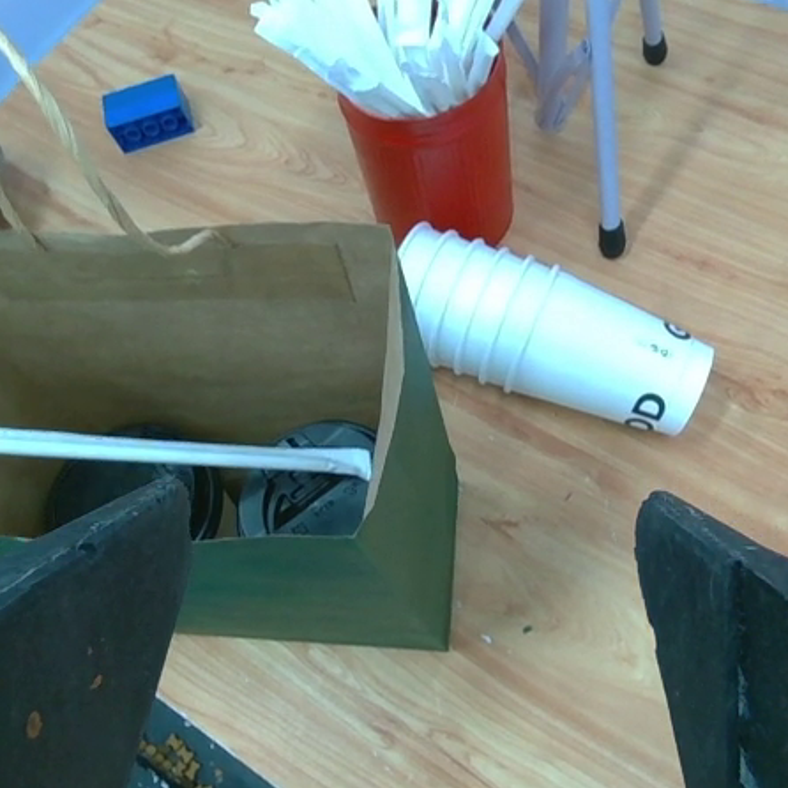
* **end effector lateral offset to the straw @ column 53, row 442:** 15.0 cm to the left.
